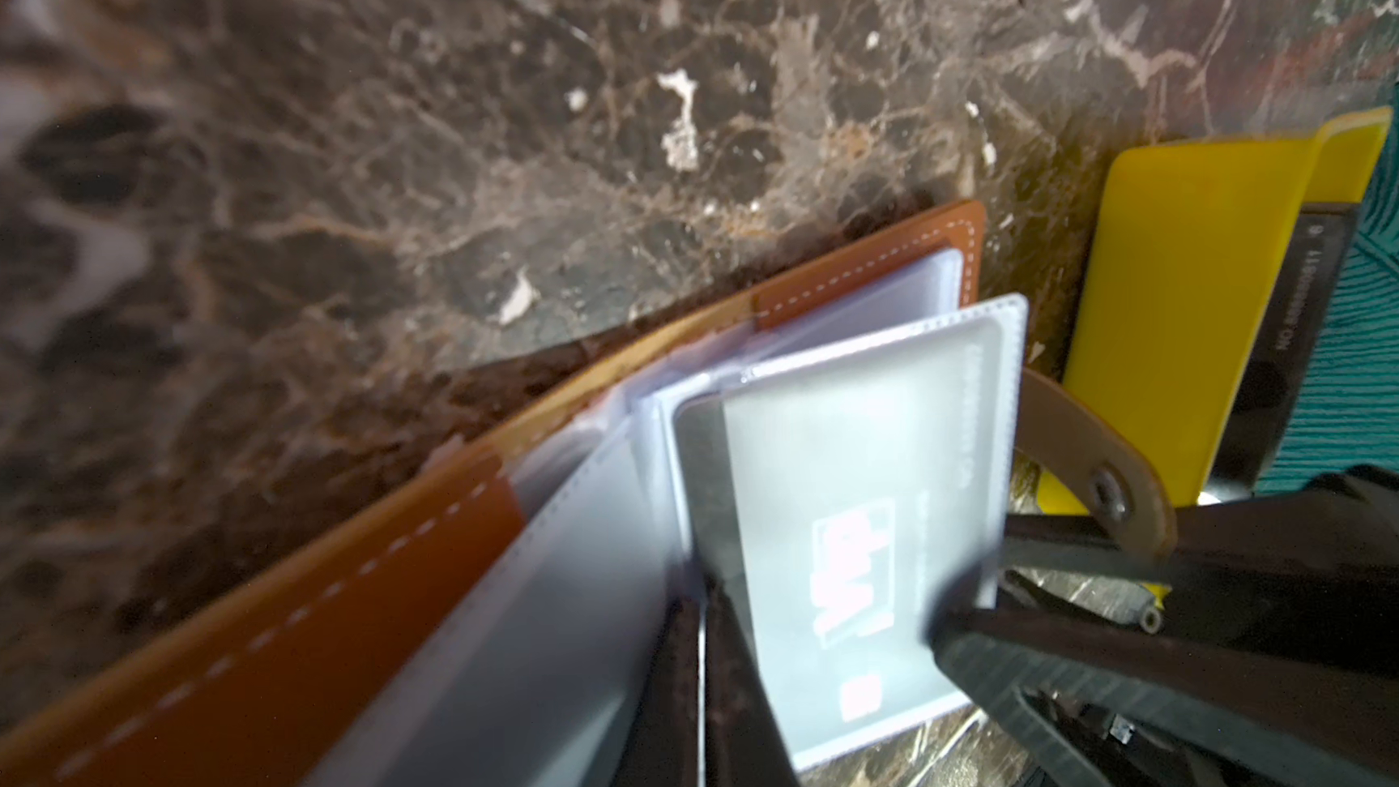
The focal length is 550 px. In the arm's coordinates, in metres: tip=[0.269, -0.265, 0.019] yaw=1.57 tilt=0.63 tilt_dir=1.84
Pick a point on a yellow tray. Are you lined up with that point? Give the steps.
Yellow tray: at (1180, 315)
Going straight down, the gripper lands at: (669, 601)
Gap right in the picture ≈ 0.135 m
Gap up in the picture ≈ 0.035 m
Picture right, in the arm's axes = (cos(yaw), sin(yaw)) = (cos(1.57), sin(1.57)) = (0.001, 1.000)
Picture up, in the arm's axes = (-sin(yaw), cos(yaw)) = (-1.000, 0.001)
Move = gap right × picture right + gap up × picture up = 0.135 × (0.001, 1.000) + 0.035 × (-1.000, 0.001) = (-0.035, 0.135) m
Target = tip + move = (0.269, -0.265) + (-0.035, 0.135) = (0.234, -0.130) m
Length of the move = √((-0.035)² + 0.135²) = 0.139 m
Lined up (within 0.02 m)? 0.139 ≥ 0.02, so no
